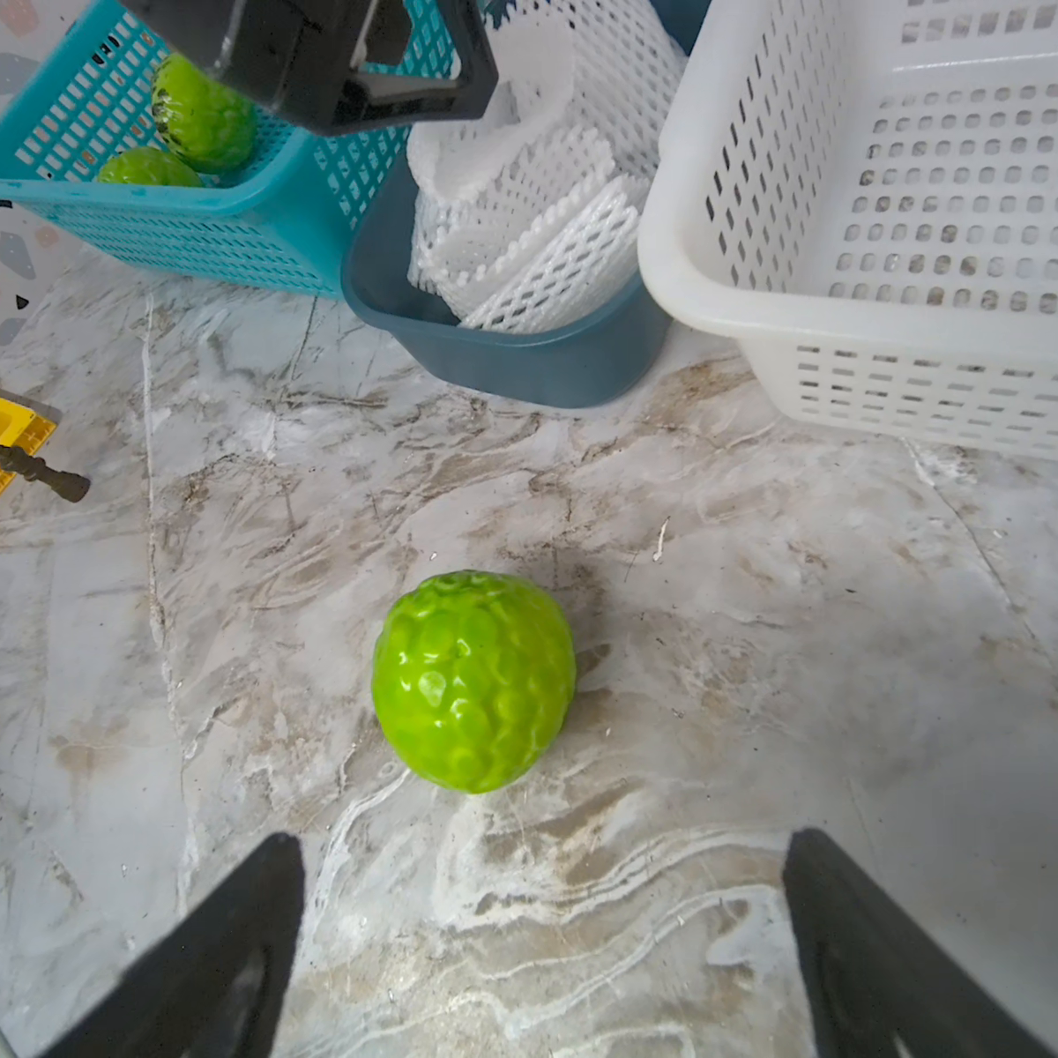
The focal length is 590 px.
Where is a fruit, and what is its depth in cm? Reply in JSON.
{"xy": [473, 681], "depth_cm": 18.8}
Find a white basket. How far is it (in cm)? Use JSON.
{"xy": [1037, 229], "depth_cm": 24.1}
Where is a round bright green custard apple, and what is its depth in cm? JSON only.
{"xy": [143, 163], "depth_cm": 42.1}
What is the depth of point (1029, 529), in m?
0.208
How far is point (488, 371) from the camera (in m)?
0.272
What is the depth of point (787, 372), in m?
0.201
